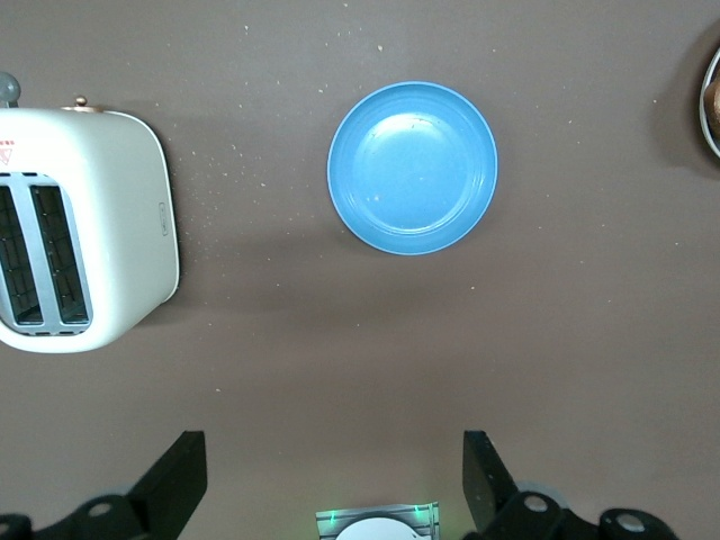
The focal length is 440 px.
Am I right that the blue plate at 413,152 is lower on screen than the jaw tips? No.
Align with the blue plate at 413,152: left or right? Right.
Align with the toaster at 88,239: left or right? Left.
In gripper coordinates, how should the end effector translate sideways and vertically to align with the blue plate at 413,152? Right: 6.9 cm / up: 17.6 cm.
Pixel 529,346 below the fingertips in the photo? No.
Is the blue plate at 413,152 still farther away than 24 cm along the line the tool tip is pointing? Yes.
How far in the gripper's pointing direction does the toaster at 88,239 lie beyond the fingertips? About 22.2 cm.
